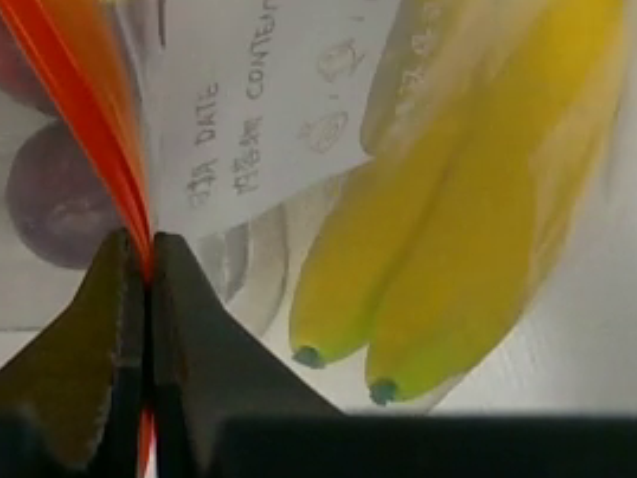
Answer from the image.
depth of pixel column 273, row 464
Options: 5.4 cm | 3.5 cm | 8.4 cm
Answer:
3.5 cm
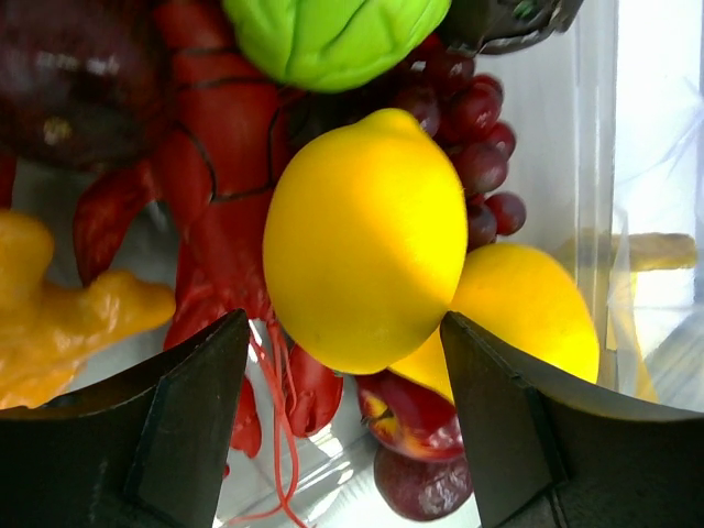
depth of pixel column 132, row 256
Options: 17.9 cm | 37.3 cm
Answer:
17.9 cm
